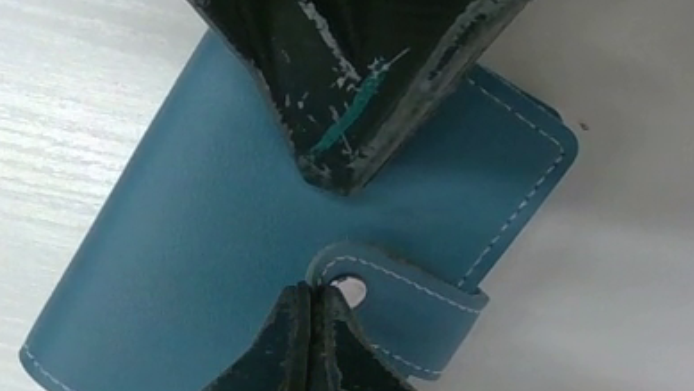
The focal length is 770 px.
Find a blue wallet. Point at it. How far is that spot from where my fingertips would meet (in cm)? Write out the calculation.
Where the fingertips would meet: pixel (310, 300), depth: about 15.0 cm
Blue wallet: pixel (214, 229), depth: about 15.4 cm
Forward = object depth - fingertip depth = 15.4 - 15.0 = 0.4 cm
Right of the fingertips: about -1.9 cm
Down from the fingertips: about -1.4 cm
Straight-line distance = sqrt(forward^2 + right^2 + down^2) = sqrt(0.4^2 + (-1.9)^2 + (-1.4)^2) = 2.4 cm
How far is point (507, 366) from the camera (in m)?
0.185
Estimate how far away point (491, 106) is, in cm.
15.1
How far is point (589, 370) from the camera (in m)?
0.186
